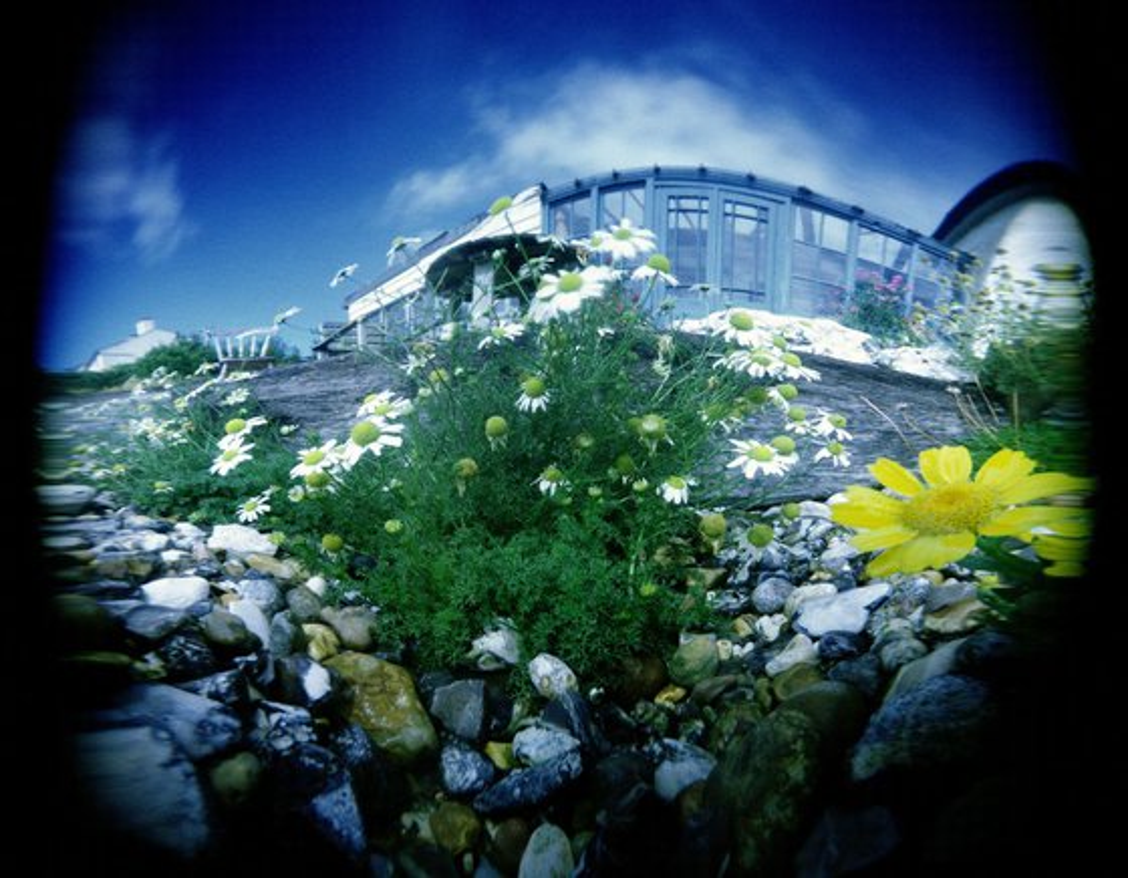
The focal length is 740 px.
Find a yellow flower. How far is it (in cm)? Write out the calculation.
Location: (949, 508)
Edges: (834, 520), (1088, 482)
Size in pixels = √((1088 - 834)² + (520 - 482)²) = 257 px
True size ≈ 5.4 cm
Depth = focal length · true size / size in pixels = 740 · 5.4 / 257 = 15.5 cm
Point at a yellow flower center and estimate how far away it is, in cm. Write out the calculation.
Location: (949, 508)
Edges: (901, 516), (994, 502)
Size in pixels = √((994 - 901)² + (516 - 502)²) = 94 px
True size ≈ 2.0 cm
Depth = focal length · true size / size in pixels = 740 · 2.0 / 94 = 15.7 cm
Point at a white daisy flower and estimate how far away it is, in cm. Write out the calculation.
Location: (567, 293)
Edges: (528, 313), (611, 270)
Size in pixels = √((611 - 528)² + (313 - 270)²) = 93 px
True size ≈ 4.1 cm
Depth = focal length · true size / size in pixels = 740 · 4.1 / 93 = 32.6 cm
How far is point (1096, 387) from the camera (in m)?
0.128
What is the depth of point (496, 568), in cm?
37.6
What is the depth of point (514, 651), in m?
0.356
